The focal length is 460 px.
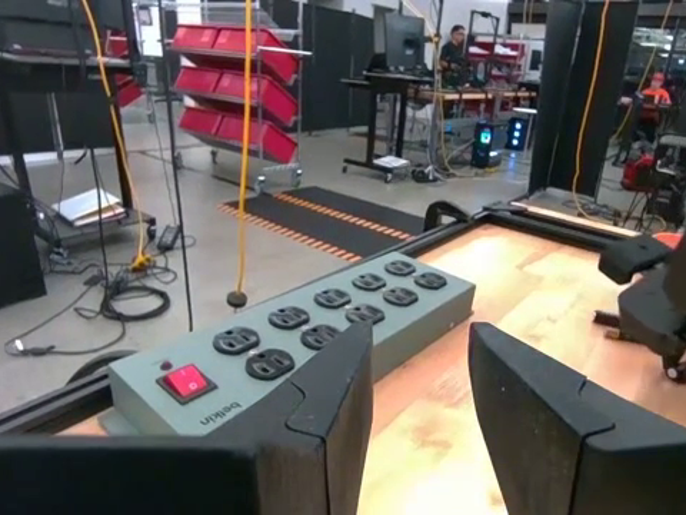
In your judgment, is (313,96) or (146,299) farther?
(313,96)

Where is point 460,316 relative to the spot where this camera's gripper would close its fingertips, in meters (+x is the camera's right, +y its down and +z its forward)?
(0.100, 0.040, 0.355)

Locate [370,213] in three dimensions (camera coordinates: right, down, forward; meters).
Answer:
(0.212, -0.319, 3.397)

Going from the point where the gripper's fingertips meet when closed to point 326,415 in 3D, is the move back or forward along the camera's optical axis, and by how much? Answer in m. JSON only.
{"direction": "back", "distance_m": 0.045}

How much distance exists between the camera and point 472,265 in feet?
2.005

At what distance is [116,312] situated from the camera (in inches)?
85.15

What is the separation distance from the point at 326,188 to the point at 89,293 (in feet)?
6.855

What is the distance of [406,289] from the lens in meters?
0.440

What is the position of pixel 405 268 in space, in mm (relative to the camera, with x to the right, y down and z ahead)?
(66, 11, 485)

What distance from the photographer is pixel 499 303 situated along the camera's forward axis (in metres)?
0.511

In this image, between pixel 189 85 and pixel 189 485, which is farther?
pixel 189 85

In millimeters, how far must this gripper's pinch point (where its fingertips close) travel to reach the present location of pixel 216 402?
219

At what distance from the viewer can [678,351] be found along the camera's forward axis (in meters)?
0.293

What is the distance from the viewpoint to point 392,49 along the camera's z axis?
147.03 inches

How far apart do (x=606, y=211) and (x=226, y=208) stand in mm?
2725

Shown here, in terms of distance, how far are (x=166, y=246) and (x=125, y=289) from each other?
0.492 metres

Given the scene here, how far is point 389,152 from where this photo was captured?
186.56 inches

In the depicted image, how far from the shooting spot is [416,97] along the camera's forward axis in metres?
3.993

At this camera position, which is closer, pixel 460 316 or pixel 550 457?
pixel 550 457

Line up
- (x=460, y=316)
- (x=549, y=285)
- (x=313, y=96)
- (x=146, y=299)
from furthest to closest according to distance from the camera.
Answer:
(x=313, y=96)
(x=146, y=299)
(x=549, y=285)
(x=460, y=316)

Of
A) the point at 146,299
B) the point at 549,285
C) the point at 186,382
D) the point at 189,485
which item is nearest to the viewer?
the point at 189,485

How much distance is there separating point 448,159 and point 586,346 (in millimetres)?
4382

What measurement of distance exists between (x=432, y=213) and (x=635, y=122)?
4.222 metres

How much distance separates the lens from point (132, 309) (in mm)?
2216

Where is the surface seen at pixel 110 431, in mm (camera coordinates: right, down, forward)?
(-154, 116, 321)

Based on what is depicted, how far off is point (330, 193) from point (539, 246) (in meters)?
3.202

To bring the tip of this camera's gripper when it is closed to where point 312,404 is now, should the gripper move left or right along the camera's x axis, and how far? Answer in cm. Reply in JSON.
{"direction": "left", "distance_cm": 2.5}
